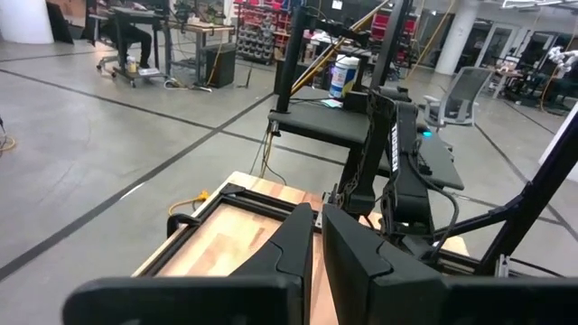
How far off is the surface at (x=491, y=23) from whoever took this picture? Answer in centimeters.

approx. 481.5 cm

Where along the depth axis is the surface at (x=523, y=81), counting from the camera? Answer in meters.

approx. 5.217 m

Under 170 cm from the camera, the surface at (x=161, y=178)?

no

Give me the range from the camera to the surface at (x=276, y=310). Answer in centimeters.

approx. 3.5 cm

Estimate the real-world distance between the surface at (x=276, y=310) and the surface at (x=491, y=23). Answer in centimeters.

approx. 629.9 cm

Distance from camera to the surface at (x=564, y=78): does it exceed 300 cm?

yes

